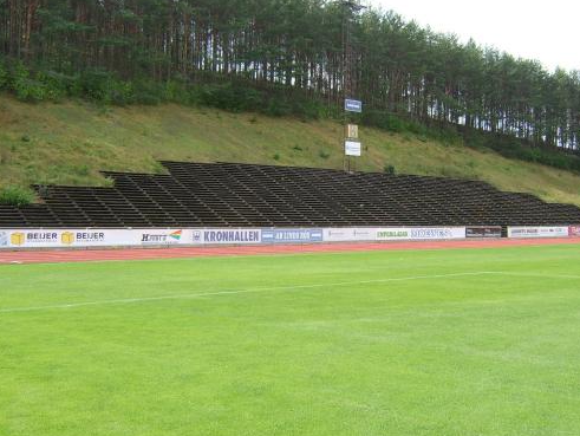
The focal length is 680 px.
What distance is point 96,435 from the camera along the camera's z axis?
18.3 ft

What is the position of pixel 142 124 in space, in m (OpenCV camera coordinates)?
(-12.55, -7.94, 58.64)

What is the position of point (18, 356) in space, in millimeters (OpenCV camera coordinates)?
(-3385, 1723, 8612)

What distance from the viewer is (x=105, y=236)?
3403cm

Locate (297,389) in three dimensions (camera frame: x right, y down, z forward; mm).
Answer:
(73, 1752, 6987)

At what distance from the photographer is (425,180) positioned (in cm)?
6657

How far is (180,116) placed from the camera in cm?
6321

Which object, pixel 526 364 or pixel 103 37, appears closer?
pixel 526 364

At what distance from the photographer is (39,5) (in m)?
58.9

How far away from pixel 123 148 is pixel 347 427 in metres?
48.9

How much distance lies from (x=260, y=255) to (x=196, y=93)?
130 ft

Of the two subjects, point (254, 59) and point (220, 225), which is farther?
point (254, 59)

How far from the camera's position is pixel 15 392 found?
6.85m

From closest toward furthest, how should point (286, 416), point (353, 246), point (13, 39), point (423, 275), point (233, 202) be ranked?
point (286, 416)
point (423, 275)
point (353, 246)
point (233, 202)
point (13, 39)

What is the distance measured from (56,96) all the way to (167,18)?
16827 mm

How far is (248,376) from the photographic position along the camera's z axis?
7.55m

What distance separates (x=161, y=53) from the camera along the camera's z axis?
6566cm

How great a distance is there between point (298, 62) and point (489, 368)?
72.3 m

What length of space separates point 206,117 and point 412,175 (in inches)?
824

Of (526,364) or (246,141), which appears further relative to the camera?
(246,141)

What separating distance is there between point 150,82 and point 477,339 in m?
58.7

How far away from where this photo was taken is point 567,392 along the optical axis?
22.7 feet

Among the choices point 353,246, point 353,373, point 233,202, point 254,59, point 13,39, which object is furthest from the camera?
point 254,59
